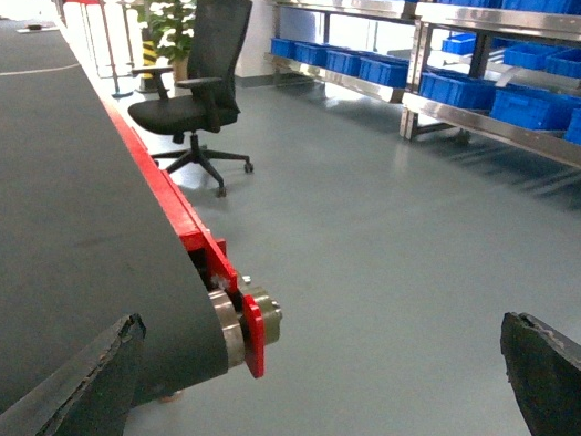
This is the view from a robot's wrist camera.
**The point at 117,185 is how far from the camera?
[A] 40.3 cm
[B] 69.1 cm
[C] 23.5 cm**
[B] 69.1 cm

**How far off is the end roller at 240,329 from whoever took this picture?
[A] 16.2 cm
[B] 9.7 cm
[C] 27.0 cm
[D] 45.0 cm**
[D] 45.0 cm

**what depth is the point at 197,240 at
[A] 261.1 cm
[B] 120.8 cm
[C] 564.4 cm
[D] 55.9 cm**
[D] 55.9 cm

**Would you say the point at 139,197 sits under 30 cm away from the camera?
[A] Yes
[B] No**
[B] No

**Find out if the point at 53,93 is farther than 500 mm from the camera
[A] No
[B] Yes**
[B] Yes

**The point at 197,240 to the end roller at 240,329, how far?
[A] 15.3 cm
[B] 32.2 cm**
[A] 15.3 cm

